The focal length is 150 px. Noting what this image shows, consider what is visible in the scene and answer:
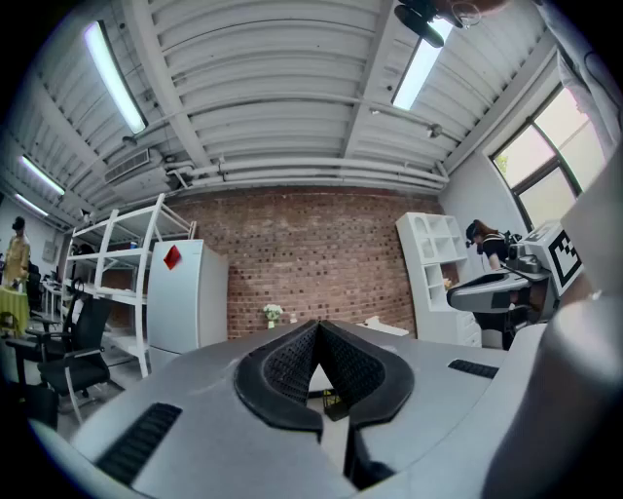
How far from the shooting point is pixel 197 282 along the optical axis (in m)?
0.855

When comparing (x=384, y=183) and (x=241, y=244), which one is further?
(x=384, y=183)

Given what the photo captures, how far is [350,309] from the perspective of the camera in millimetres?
1473

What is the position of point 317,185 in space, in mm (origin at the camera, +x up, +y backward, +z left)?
(855, -1929, -43)

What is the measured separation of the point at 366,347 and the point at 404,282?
190.7cm

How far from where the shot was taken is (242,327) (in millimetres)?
1313

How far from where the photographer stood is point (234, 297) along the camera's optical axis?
139.6 centimetres

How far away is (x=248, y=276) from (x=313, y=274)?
27.57 inches

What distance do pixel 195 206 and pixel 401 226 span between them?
2752 mm

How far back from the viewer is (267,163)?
146.6 cm

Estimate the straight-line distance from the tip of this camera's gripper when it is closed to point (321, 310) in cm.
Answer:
146.2

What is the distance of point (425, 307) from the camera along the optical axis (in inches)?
50.74

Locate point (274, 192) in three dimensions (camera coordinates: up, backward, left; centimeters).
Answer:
(73.0, -183.4, 53.4)

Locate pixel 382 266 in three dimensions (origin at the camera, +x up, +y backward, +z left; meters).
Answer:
(-0.219, -1.648, -0.795)

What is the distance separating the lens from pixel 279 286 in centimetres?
148.7

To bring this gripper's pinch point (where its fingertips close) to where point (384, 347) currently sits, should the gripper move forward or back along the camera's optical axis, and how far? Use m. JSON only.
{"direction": "back", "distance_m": 0.045}

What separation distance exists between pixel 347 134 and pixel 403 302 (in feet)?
6.926

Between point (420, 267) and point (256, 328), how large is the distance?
1.830 m

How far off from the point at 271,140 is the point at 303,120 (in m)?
0.475

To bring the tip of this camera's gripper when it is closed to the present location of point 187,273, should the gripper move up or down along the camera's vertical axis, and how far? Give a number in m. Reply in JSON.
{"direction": "down", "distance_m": 0.129}

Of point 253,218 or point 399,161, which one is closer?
point 253,218

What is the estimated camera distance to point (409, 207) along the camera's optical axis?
1984 mm

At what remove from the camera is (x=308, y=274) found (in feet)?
5.089

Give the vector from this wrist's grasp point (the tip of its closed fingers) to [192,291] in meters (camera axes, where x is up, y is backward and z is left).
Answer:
(-0.250, -0.717, 0.854)

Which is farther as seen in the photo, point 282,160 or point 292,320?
point 282,160
